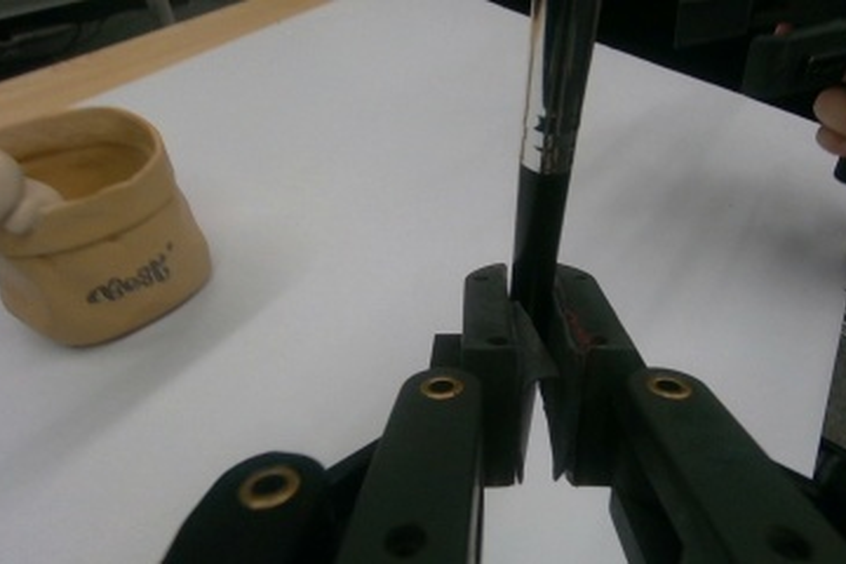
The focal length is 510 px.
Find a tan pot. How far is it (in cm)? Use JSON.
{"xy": [88, 240], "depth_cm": 19.7}
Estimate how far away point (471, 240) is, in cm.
30.6
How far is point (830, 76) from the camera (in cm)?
20.8
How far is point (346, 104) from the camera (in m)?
0.39
